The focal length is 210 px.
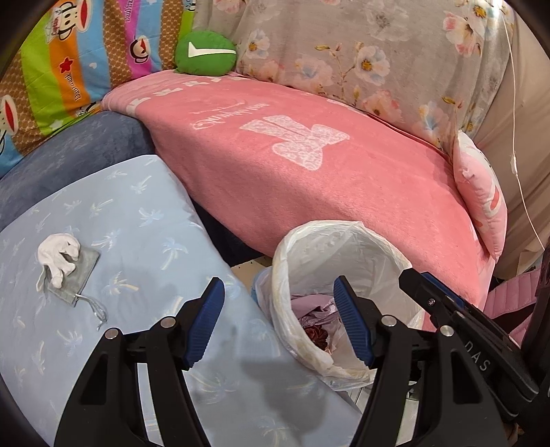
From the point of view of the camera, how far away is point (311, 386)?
183mm

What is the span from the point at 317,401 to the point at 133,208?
1.261 feet

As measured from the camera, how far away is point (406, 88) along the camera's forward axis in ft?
1.964

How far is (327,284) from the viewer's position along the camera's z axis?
1.499ft

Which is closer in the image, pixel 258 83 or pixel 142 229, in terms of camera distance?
pixel 142 229

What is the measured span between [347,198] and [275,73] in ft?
2.959

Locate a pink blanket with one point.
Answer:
(309, 165)

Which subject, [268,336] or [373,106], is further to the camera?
[373,106]

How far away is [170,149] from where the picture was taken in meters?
0.509

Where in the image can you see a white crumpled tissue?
(58, 254)

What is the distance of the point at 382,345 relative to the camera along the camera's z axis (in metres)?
0.065

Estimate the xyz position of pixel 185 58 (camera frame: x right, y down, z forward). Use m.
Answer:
(-0.491, -0.867, 0.762)

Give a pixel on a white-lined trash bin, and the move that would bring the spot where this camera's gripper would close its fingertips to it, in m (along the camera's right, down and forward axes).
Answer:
(344, 241), offset (0.114, -0.007, 0.231)

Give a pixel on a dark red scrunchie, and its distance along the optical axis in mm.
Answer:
[315, 334], 393 mm

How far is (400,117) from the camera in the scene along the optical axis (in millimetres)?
704

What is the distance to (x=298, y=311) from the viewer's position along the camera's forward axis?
1.254 ft

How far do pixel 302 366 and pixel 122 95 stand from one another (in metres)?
1.026

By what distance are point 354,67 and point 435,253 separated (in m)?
0.788

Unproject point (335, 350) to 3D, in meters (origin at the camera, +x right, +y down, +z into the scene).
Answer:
(0.114, 0.257, 0.369)

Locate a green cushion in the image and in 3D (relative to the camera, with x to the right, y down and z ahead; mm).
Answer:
(205,53), at (-386, -886, 774)

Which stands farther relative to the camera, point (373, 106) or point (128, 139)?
point (373, 106)

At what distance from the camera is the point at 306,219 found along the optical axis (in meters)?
0.396

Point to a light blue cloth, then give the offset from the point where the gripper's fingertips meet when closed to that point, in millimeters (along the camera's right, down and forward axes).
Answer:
(131, 220), offset (-236, -42, 146)
